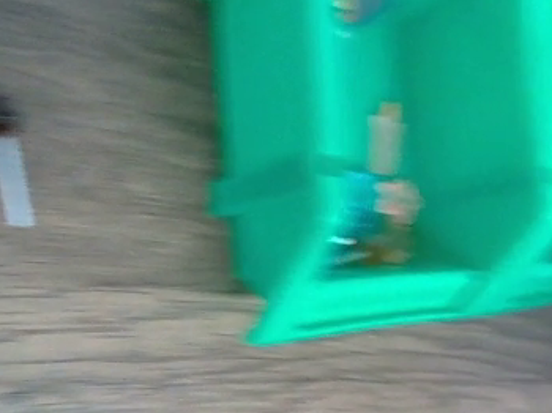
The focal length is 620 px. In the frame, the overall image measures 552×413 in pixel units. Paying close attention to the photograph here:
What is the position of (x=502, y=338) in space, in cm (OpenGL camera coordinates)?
(12.6, -7.4, -34.0)

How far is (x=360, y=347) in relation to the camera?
0.284 metres

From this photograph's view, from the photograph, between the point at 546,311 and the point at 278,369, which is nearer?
the point at 278,369

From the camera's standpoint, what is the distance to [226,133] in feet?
0.847

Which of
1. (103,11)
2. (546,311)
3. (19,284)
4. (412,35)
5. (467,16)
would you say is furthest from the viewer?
(546,311)

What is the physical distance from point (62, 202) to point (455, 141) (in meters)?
0.174

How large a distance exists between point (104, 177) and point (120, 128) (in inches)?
0.79

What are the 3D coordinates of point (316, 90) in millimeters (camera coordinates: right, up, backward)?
(12, 35, -194)

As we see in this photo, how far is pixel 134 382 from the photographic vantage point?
22.4cm

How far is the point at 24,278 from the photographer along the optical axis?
0.209 m

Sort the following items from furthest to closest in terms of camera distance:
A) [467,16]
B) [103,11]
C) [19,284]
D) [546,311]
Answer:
[546,311], [467,16], [103,11], [19,284]

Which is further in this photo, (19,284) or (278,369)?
(278,369)

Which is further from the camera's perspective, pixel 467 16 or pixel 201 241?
pixel 467 16

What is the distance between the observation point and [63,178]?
0.726ft

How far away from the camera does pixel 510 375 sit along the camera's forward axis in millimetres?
340

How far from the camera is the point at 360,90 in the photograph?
0.302 metres

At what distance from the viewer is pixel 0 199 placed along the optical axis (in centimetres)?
20.9

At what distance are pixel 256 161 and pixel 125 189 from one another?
50 mm

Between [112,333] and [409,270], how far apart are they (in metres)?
0.119

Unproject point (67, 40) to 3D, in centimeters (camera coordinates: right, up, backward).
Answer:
(-7.6, 6.0, -22.9)

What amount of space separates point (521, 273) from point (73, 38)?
20.6 centimetres

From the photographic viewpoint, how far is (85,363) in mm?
216

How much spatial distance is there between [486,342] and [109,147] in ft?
0.738
